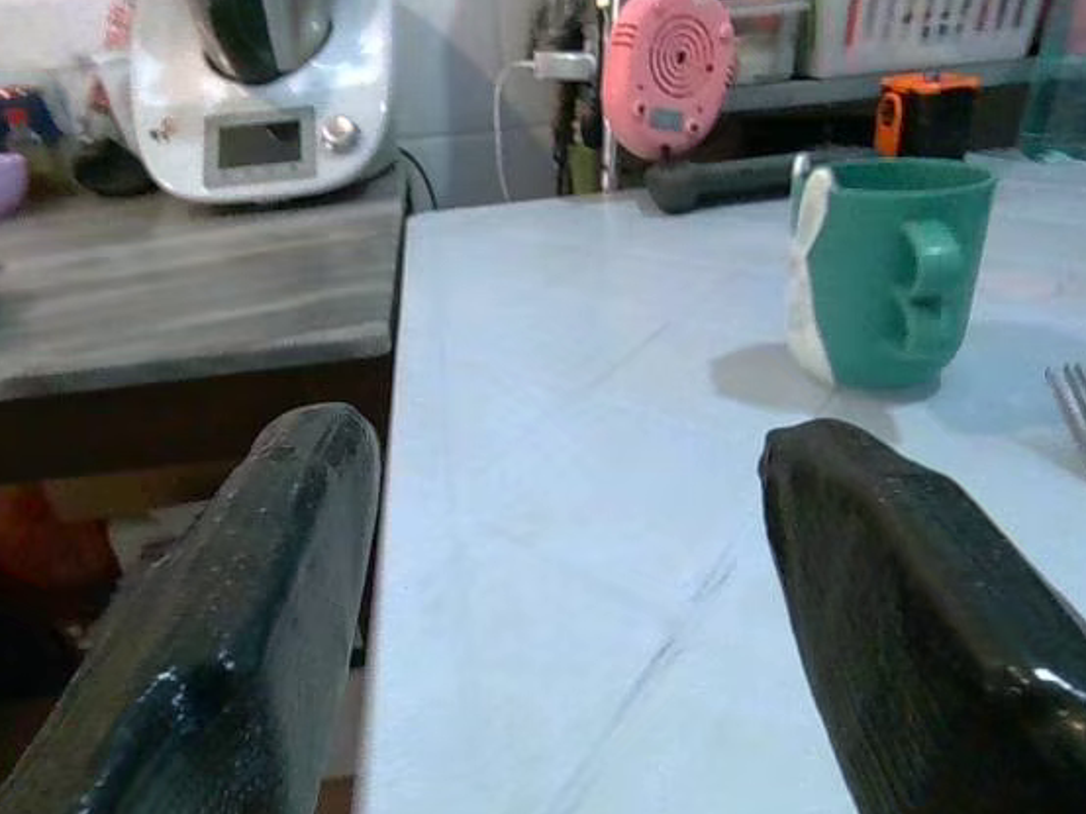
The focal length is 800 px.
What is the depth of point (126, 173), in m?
1.017
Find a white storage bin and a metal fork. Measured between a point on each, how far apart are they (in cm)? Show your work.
White storage bin: at (898, 6), depth: about 76.0 cm
Metal fork: at (1081, 389), depth: about 31.5 cm
Gap in the image plane: about 40.6 cm
Depth gap = 76.0 - 31.5 = 44.5 cm
Total distance = sqrt(gap in the image plane^2 + depth gap^2) = sqrt(40.6^2 + 44.5^2) = 60.2 cm
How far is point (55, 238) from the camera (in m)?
0.852
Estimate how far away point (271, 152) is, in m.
0.848
